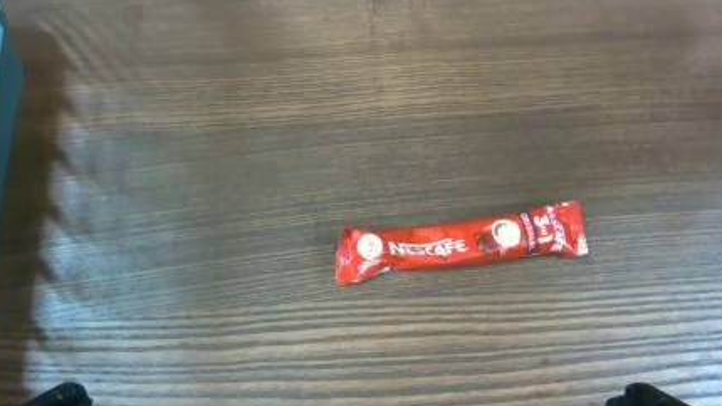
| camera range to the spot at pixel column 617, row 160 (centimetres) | 36 |
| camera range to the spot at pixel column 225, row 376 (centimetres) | 30 |
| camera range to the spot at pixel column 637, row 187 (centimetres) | 35 |
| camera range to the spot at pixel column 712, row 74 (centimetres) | 39 |
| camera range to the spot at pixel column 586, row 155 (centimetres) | 36 |
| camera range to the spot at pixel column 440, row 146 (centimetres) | 36 |
